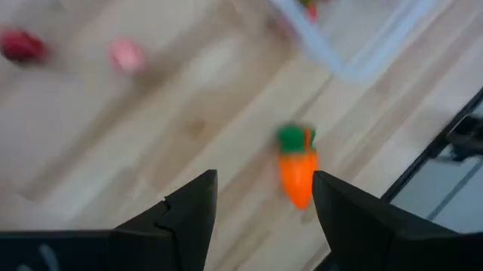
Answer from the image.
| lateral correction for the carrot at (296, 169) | Right: 4 centimeters. |
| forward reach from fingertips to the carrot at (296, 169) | 13 centimeters. |
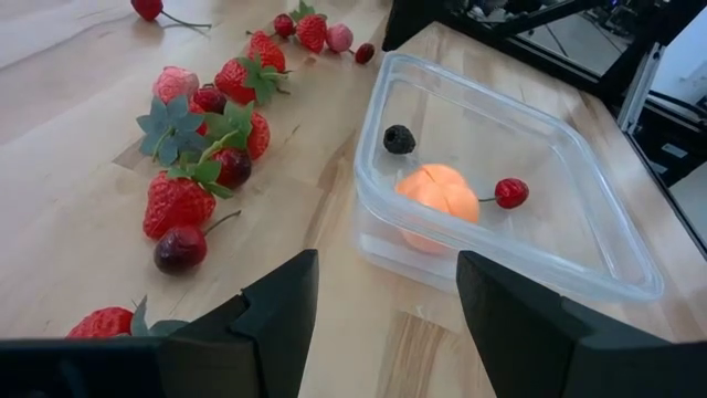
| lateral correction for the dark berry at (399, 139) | Right: 2 centimeters. |
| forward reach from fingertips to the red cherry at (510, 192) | 18 centimeters. |
